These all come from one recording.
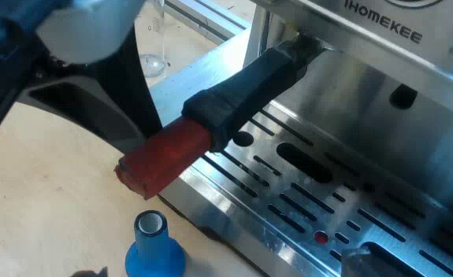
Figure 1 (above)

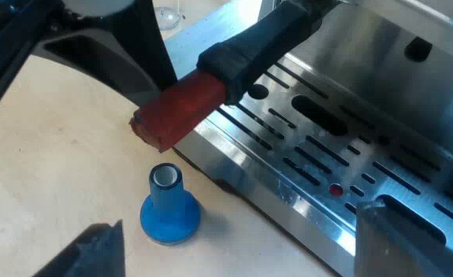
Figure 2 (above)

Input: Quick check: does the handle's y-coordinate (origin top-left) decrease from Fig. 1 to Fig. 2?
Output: yes
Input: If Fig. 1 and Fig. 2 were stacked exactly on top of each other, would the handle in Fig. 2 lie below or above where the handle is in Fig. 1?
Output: above
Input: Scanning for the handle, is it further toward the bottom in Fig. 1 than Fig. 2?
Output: yes
